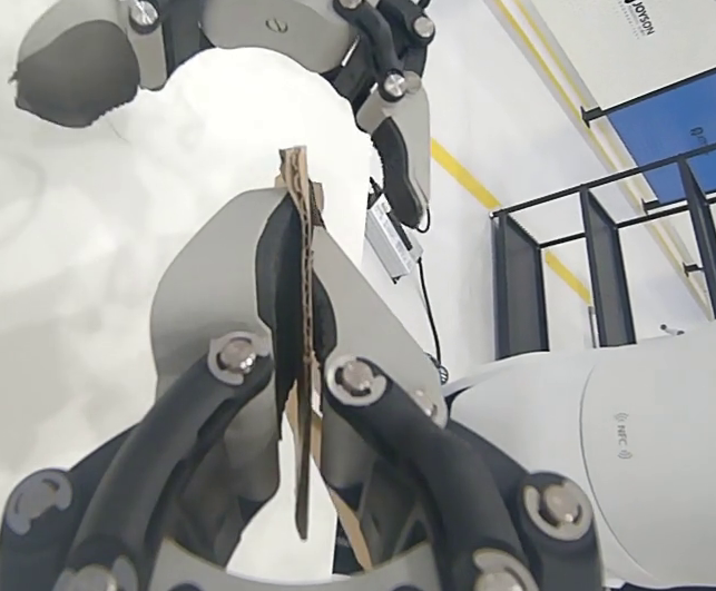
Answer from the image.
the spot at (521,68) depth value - 3.22 m
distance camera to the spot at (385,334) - 0.10 m
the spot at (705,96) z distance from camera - 3.66 m
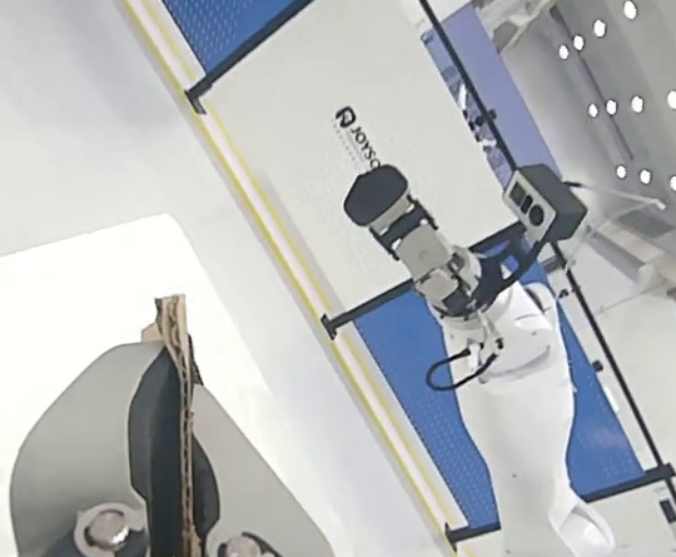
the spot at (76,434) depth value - 0.10 m
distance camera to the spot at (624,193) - 7.04 m
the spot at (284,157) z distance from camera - 3.36 m
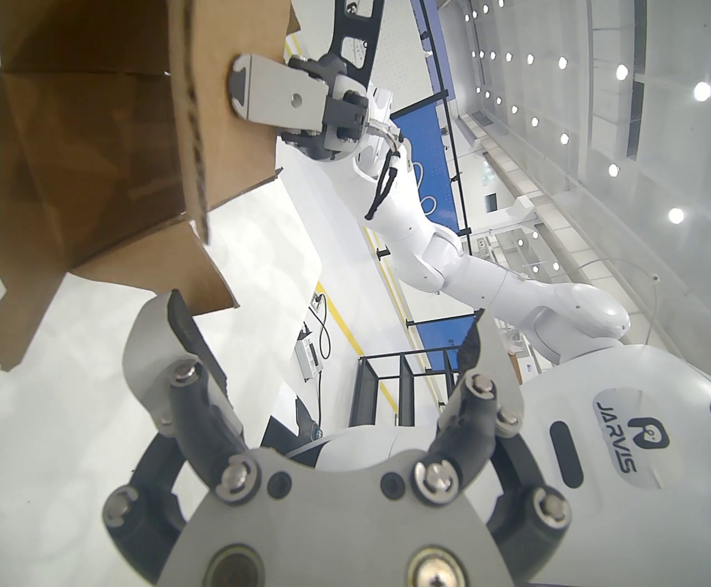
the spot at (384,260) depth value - 3.74 m
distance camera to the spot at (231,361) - 0.39 m
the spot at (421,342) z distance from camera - 4.37 m
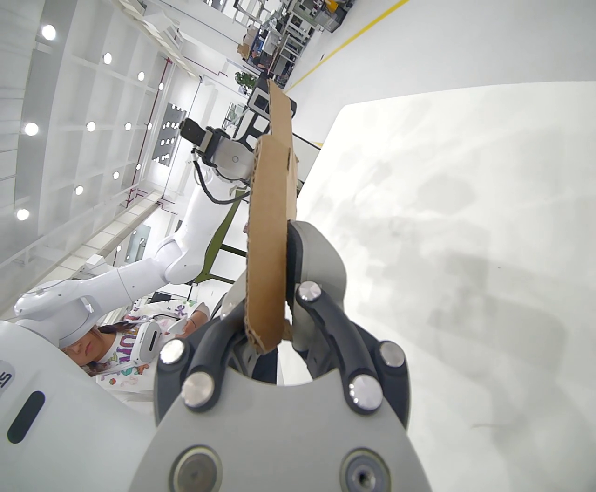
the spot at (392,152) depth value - 0.38 m
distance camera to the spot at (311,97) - 2.76 m
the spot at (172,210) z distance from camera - 5.78 m
